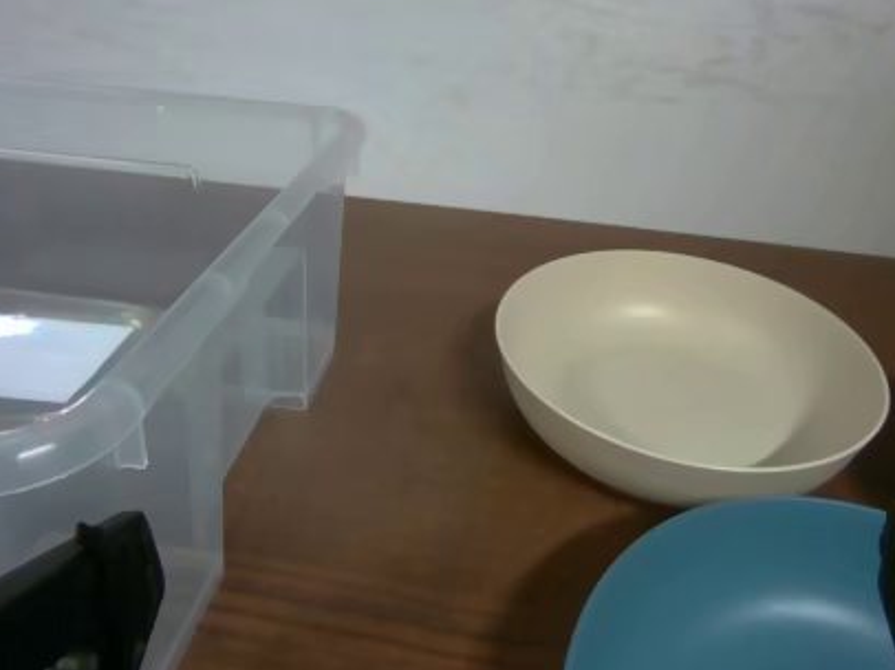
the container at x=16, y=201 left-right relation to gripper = Left.
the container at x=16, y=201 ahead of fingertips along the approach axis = 32.4 centimetres.
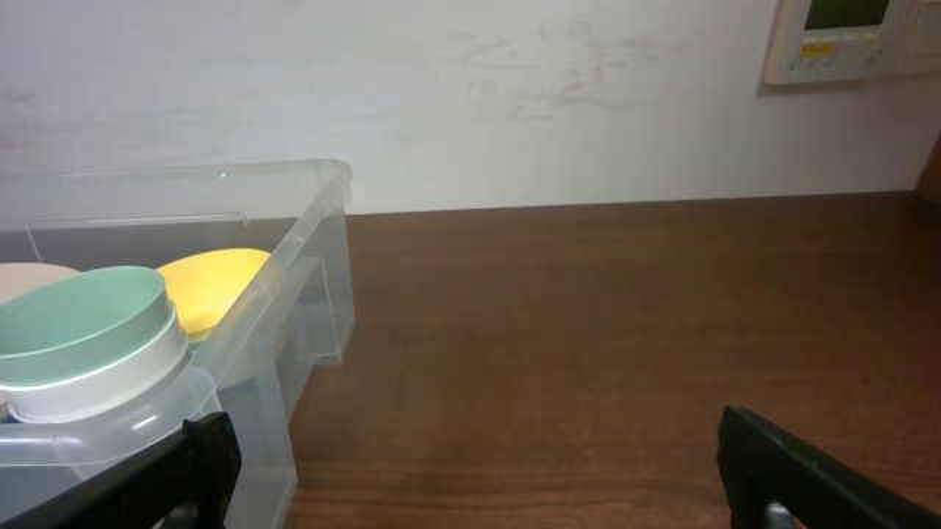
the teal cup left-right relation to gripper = Left.
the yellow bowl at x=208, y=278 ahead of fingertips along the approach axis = 27.2 centimetres.
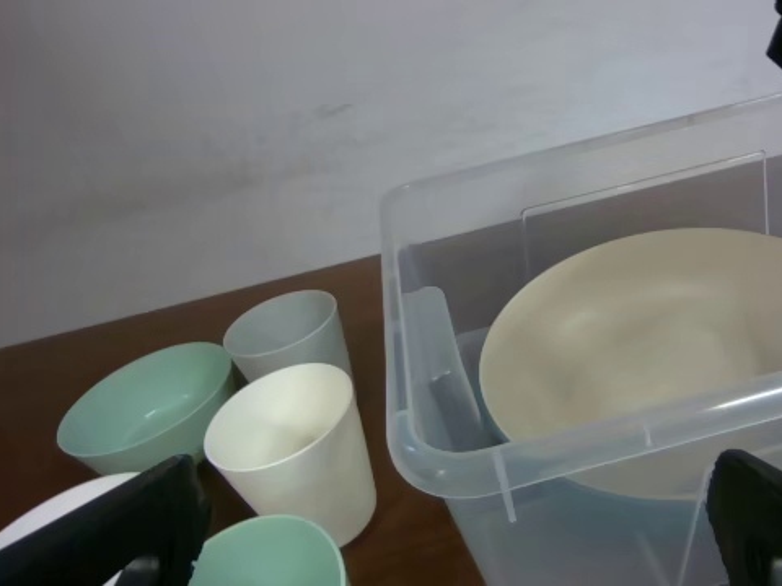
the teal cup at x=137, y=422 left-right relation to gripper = Left.
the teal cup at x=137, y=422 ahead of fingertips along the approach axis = 25.7 centimetres.
